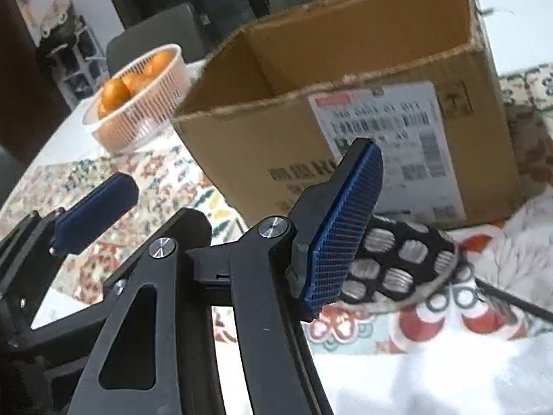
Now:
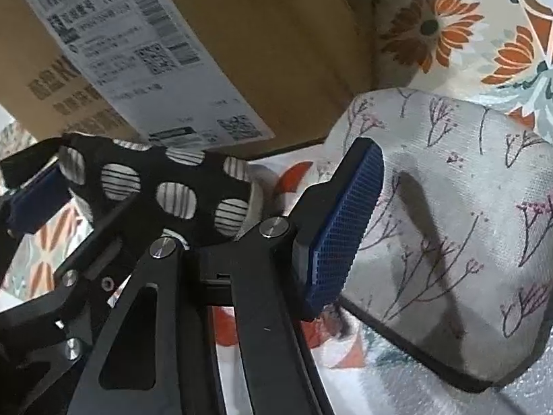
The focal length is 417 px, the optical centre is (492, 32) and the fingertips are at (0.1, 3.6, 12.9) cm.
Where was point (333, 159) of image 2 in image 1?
[515, 231]
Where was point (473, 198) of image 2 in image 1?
out of view
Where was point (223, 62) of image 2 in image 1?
[459, 178]
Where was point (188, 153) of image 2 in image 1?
[419, 226]
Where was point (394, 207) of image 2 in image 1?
[551, 251]
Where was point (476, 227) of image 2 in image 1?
out of view
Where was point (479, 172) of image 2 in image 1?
out of view
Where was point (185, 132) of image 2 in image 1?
[403, 213]
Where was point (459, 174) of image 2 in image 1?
out of view
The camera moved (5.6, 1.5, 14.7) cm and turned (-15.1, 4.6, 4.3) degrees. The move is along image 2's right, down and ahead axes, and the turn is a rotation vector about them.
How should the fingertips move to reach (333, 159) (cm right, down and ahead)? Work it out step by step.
Same point in image 1: (515, 231)
Lens distortion: too large to triangulate
Depth ≈ 13.1 cm
Right of the camera ≈ -5.5 cm
Down from the camera ≈ 4.3 cm
From the fingertips = (right, down, depth) - fingertips = (-5.5, 4.3, 13.1) - (0.1, 3.6, 12.9) = (-5.6, 0.7, 0.2) cm
Would the fingertips close on that exact spot? no
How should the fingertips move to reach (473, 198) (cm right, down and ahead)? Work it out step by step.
Same point in image 1: out of view, so can't triangulate
Depth ≈ 11.6 cm
Right of the camera ≈ -0.6 cm
Down from the camera ≈ 4.9 cm
From the fingertips = (right, down, depth) - fingertips = (-0.6, 4.9, 11.6) - (0.1, 3.6, 12.9) = (-0.7, 1.3, -1.3) cm
Would the fingertips close on that exact spot? yes
